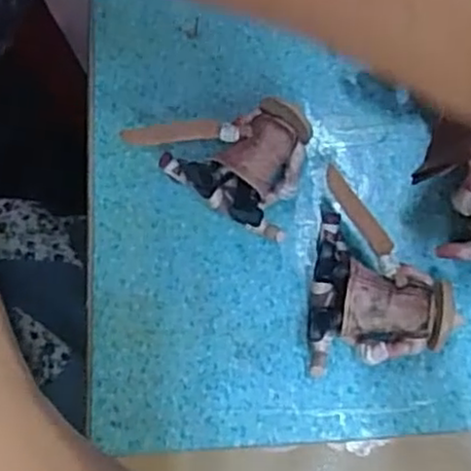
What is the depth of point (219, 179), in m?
0.298
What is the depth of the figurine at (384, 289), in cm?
28.8
